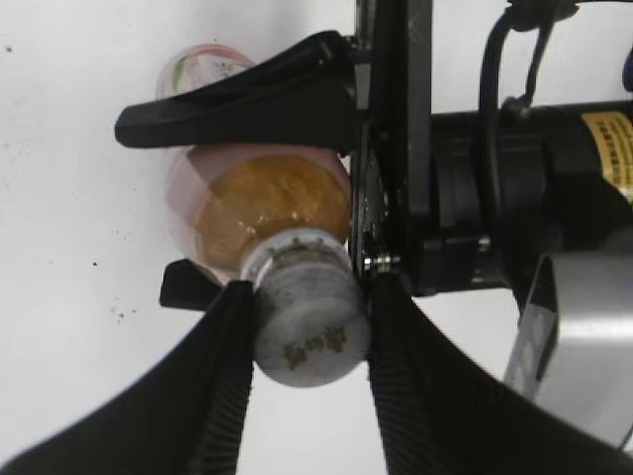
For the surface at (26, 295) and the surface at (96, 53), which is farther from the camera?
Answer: The surface at (26, 295).
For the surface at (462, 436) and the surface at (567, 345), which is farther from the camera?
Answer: The surface at (567, 345).
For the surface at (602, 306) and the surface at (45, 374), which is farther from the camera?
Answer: The surface at (45, 374).
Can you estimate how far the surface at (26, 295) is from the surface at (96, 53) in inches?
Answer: 7.0 inches.
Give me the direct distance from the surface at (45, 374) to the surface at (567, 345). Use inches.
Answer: 15.6 inches.
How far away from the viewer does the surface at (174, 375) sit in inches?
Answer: 3.1 inches.
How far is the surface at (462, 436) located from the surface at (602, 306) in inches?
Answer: 2.2 inches.
